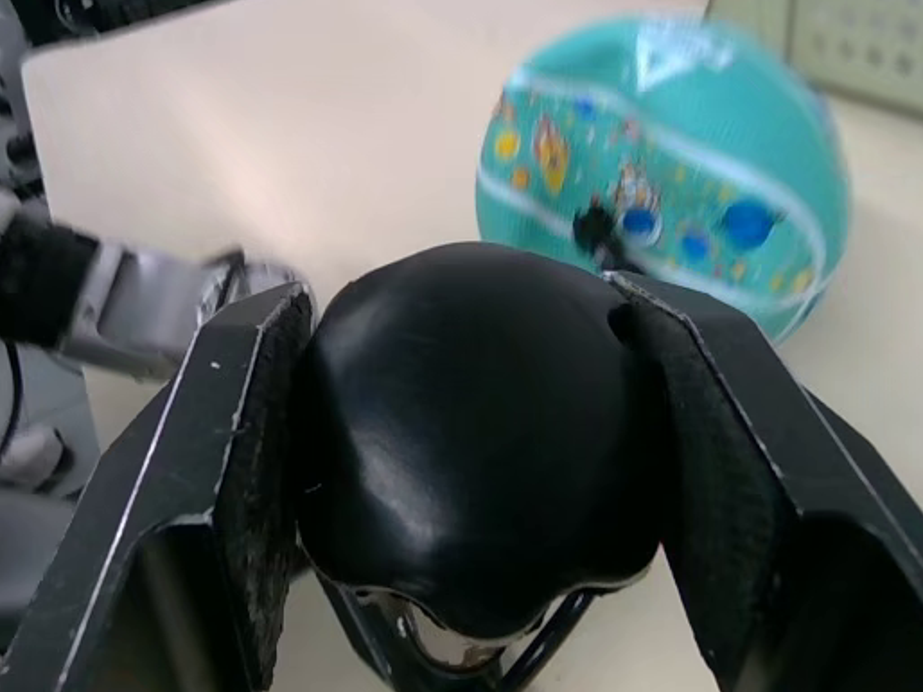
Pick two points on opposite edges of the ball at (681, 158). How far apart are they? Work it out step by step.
Real size: about 15.4 cm
Edge pixels: (502, 96), (848, 217)
Apparent size = sqrt((848 - 502)^2 + (217 - 96)^2) = 367 px
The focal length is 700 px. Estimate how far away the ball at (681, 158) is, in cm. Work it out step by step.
Depth = focal length * real size / apparent size = 700 * 15.4 / 367 = 29.4 cm
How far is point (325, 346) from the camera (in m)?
0.084
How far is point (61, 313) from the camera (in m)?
0.303
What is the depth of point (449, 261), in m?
0.090
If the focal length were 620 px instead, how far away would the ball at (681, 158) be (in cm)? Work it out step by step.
Depth = focal length * real size / apparent size = 620 * 15.4 / 367 = 26.0 cm
